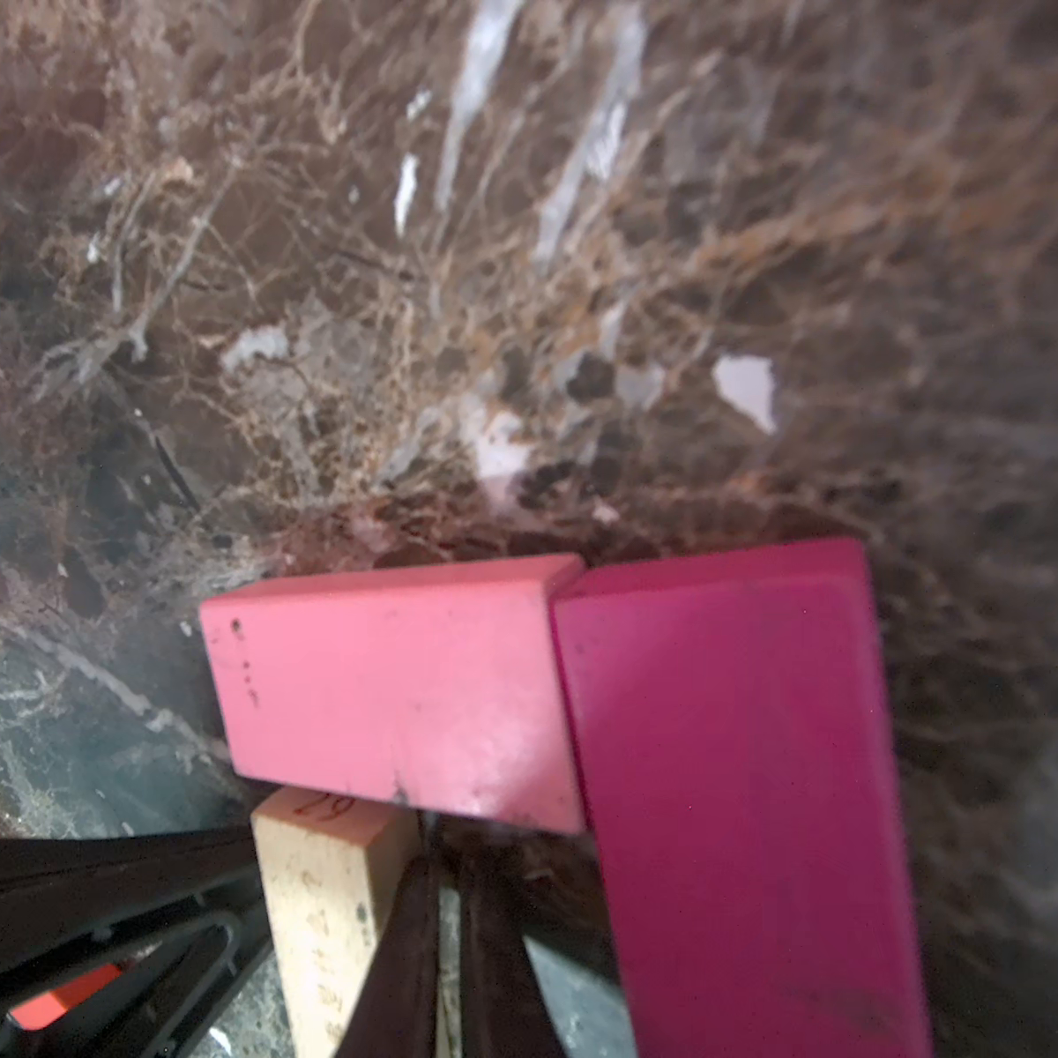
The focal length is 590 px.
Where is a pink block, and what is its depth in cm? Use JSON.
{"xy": [719, 655], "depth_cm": 5.6}
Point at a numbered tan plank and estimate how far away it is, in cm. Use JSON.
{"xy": [338, 846], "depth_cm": 9.1}
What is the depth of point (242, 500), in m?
0.108
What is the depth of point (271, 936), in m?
0.111
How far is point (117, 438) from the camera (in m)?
0.124
